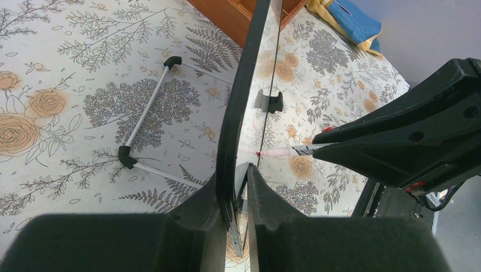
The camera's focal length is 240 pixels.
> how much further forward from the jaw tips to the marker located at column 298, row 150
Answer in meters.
0.057 meters
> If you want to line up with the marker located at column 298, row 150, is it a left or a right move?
right
